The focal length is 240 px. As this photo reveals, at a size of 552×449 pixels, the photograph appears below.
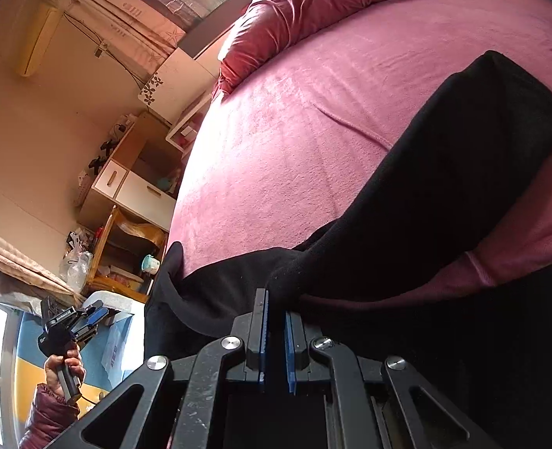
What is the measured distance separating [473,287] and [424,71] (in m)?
0.330

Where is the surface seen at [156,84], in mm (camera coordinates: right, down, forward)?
(-906, -1082, 1430)

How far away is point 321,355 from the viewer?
70 millimetres

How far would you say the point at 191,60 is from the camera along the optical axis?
52.27 inches

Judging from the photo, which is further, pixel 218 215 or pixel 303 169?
pixel 218 215

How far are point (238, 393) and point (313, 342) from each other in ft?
0.102

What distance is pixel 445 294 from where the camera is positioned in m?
0.145

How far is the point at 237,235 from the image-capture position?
14.24 inches

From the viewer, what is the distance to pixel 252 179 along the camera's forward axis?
408 mm

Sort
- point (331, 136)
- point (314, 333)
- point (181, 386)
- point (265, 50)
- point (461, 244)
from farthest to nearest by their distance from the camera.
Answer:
point (265, 50), point (331, 136), point (461, 244), point (314, 333), point (181, 386)

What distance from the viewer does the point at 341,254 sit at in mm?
114

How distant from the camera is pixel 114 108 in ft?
5.315

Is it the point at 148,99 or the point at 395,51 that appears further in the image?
the point at 148,99

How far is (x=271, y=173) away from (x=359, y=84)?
0.228 m

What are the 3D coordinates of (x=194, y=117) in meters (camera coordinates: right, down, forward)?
(-0.607, -0.804, 1.585)

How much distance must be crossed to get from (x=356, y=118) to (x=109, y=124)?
2.350 m

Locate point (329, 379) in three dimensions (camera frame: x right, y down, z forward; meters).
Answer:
(0.017, 0.047, 0.061)

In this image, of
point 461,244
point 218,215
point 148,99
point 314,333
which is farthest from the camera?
point 148,99

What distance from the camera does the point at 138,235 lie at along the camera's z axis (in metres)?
1.318

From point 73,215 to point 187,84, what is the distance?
130.5cm

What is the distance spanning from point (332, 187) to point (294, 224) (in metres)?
0.065

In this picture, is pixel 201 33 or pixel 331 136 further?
pixel 201 33

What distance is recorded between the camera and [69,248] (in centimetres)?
120.2
